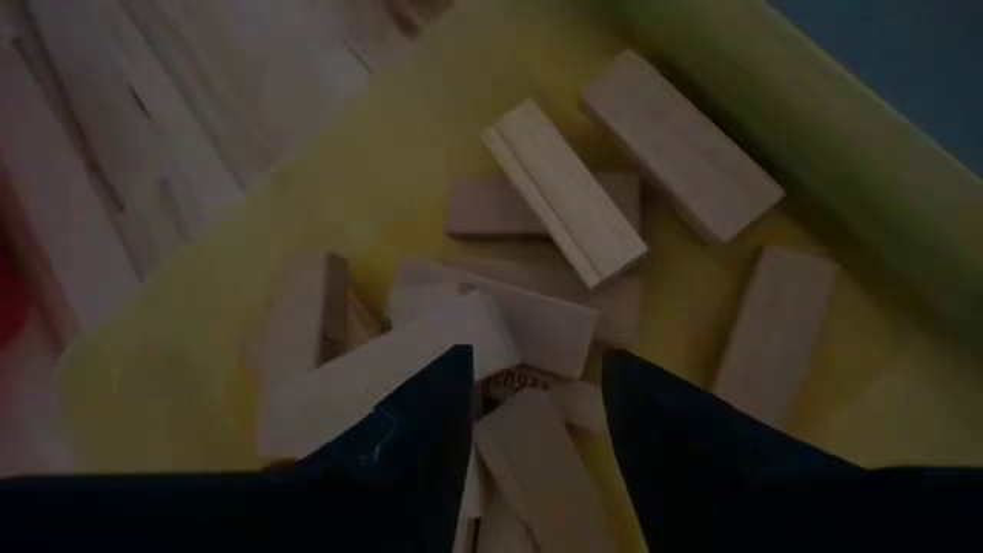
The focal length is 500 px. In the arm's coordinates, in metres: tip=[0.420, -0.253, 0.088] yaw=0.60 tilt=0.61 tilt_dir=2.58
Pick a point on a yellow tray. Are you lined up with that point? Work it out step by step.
Yellow tray: at (155, 377)
Spot straight below the gripper: (576, 369)
Offset right in the image: about -0.163 m
Offset up in the image: about -0.004 m
Image right, in the arm's axes = (cos(yaw), sin(yaw)) = (cos(0.60), sin(0.60)) = (0.825, 0.565)
Image up, in the arm's axes = (-sin(yaw), cos(yaw)) = (-0.565, 0.825)
Move = offset right * image right + offset up * image up = -0.163 * (0.825, 0.565) + (-0.004) * (-0.565, 0.825) = (-0.132, -0.095) m
Target = tip + move = (0.420, -0.253) + (-0.132, -0.095) = (0.288, -0.348) m
Distance to move = sqrt((-0.132)^2 + (-0.095)^2) = 0.163 m
Lined up (within 0.02 m)? 0.163 >= 0.02, so no
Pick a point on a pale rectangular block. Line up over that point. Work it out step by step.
Pale rectangular block: at (790, 289)
Spot straight below the gripper: (576, 369)
Offset right in the image: about 0.070 m
Offset up in the image: about 0.026 m
Image right, in the arm's axes = (cos(yaw), sin(yaw)) = (cos(0.60), sin(0.60)) = (0.825, 0.565)
Image up, in the arm's axes = (-sin(yaw), cos(yaw)) = (-0.565, 0.825)
Move = offset right * image right + offset up * image up = 0.070 * (0.825, 0.565) + 0.026 * (-0.565, 0.825) = (0.043, 0.061) m
Target = tip + move = (0.420, -0.253) + (0.043, 0.061) = (0.463, -0.192) m
Distance to move = sqrt(0.043^2 + 0.061^2) = 0.075 m
Lined up before moving (within 0.02 m)? 0.075 >= 0.02, so no
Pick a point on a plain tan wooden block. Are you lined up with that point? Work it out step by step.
Plain tan wooden block: at (722, 189)
Spot straight below the gripper: (576, 369)
Offset right in the image: about 0.050 m
Offset up in the image: about 0.058 m
Image right, in the arm's axes = (cos(yaw), sin(yaw)) = (cos(0.60), sin(0.60)) = (0.825, 0.565)
Image up, in the arm's axes = (-sin(yaw), cos(yaw)) = (-0.565, 0.825)
Move = offset right * image right + offset up * image up = 0.050 * (0.825, 0.565) + 0.058 * (-0.565, 0.825) = (0.008, 0.076) m
Target = tip + move = (0.420, -0.253) + (0.008, 0.076) = (0.428, -0.177) m
Distance to move = sqrt(0.008^2 + 0.076^2) = 0.076 m
Lined up (within 0.02 m)? 0.076 >= 0.02, so no
